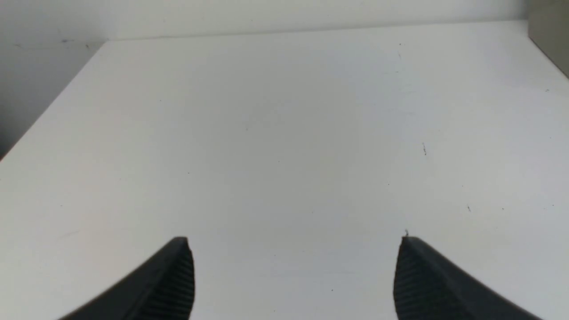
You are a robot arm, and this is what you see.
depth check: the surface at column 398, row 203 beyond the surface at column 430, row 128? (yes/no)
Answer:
No
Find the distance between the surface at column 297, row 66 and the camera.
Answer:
0.461 m
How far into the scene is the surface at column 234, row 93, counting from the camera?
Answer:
0.427 m
